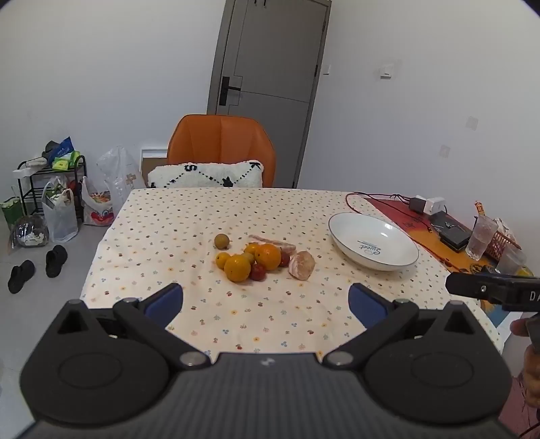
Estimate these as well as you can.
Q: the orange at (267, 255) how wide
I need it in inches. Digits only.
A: 1.7
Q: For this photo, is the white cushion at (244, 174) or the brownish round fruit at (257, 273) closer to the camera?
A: brownish round fruit
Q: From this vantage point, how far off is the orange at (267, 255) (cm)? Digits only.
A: 38.9
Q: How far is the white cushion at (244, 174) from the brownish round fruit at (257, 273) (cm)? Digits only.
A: 72.0
